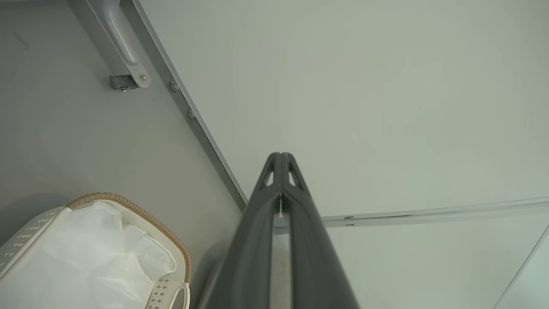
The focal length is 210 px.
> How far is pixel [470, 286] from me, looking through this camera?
0.990 m.
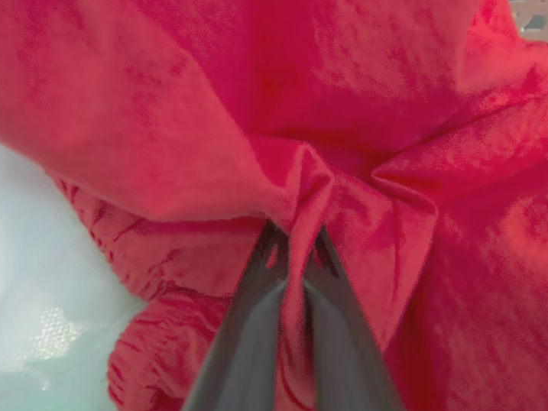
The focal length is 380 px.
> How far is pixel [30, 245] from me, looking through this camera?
0.130 m.
